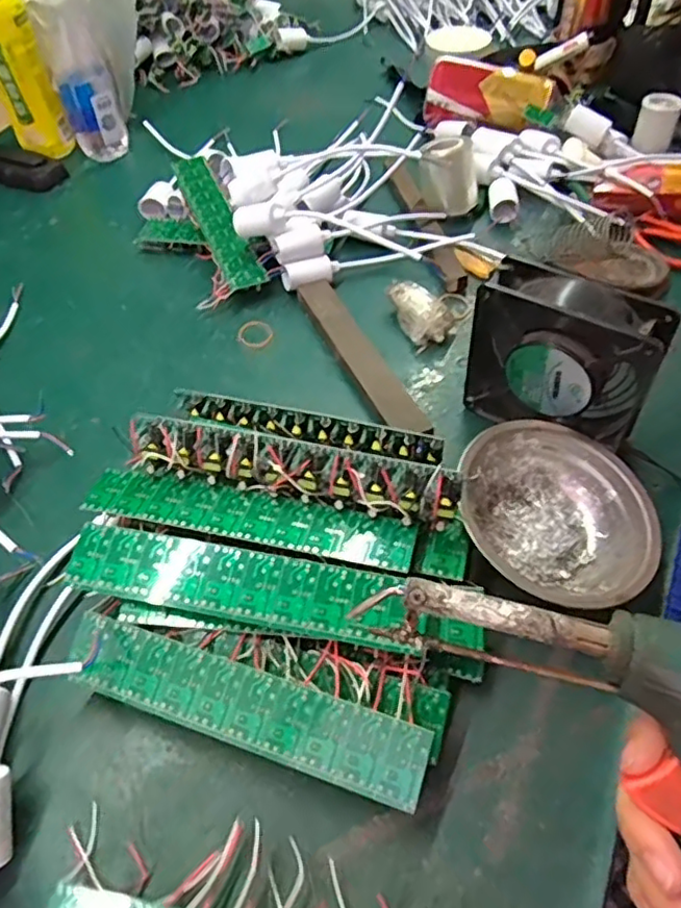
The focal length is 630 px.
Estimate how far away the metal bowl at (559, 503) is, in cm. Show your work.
Opposite edges: (460, 515), (657, 515)
Actual size ~ 12.5 cm
Size in pixels = 657 - 460 = 197 px
Depth = focal length * actual size / size in pixels = 630 * 12.5 / 197 = 40.0 cm
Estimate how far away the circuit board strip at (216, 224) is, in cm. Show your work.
Opposite edges: (181, 160), (251, 287)
Actual size ~ 14.6 cm
Size in pixels = sqrt((251 - 181)**2 + (287 - 160)**2) = 145 px
Depth = focal length * actual size / size in pixels = 630 * 14.6 / 145 = 63.4 cm
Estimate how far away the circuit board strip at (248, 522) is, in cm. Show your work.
Opposite edges: (94, 485), (413, 549)
Actual size ~ 19.7 cm
Size in pixels = sqrt((413 - 94)**2 + (549 - 485)**2) = 325 px
Depth = focal length * actual size / size in pixels = 630 * 19.7 / 325 = 38.2 cm
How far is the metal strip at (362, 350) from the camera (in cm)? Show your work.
Opposite edges: (306, 284), (413, 432)
Actual size ~ 15.3 cm
Size in pixels = sqrt((413 - 306)**2 + (432 - 284)**2) = 183 px
Depth = focal length * actual size / size in pixels = 630 * 15.3 / 183 = 52.7 cm
